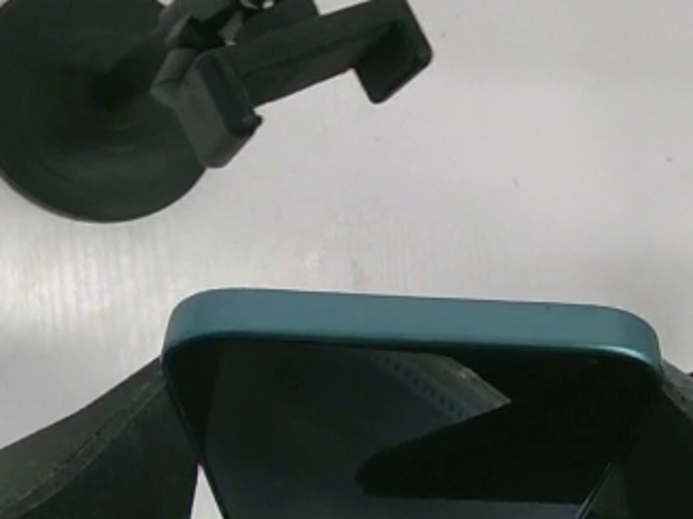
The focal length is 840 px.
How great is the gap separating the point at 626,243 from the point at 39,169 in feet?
1.265

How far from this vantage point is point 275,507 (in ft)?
0.524

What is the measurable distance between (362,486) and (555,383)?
0.153 feet

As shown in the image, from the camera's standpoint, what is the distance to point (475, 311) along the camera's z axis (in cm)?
11.7

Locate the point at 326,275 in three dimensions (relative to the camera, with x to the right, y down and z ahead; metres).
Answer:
(-0.010, 0.009, 0.453)

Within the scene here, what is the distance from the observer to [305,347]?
118 mm

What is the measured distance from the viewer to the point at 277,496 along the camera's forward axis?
0.156 meters

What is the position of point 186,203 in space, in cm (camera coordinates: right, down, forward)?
(-7.7, -2.7, 41.6)

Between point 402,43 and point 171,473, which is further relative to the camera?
point 402,43

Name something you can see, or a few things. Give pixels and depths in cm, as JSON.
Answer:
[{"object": "black phone stand", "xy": [81, 107], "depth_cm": 37.9}, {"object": "teal phone", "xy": [409, 471], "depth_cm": 14.5}]

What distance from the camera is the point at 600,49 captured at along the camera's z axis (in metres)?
0.572

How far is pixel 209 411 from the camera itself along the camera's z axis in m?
0.132

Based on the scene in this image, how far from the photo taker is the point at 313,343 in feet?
0.386

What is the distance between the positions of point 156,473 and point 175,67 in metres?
0.165

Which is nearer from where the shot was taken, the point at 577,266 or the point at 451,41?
the point at 451,41

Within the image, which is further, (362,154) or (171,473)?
(362,154)

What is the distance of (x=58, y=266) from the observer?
1.265 ft

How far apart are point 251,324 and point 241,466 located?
0.041m
